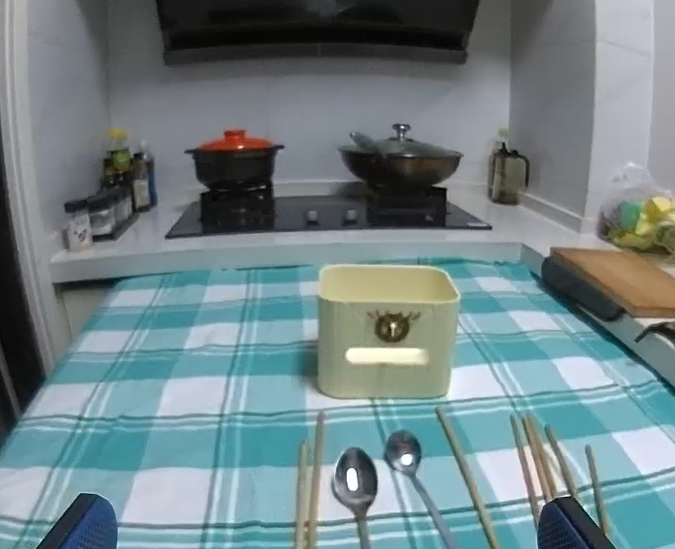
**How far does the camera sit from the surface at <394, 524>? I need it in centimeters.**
The distance from the camera to the surface at <394, 524> is 38.7 centimeters.

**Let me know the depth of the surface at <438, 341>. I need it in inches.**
The range from the camera to the surface at <438, 341> is 22.0 inches.

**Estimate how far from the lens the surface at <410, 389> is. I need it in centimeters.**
Along the camera's viewing axis, the surface at <410, 389> is 57.7 centimeters out.

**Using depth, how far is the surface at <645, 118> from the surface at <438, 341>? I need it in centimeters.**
From the surface at <645, 118> to the surface at <438, 341> it is 100.0 centimeters.

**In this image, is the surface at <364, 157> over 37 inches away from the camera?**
yes

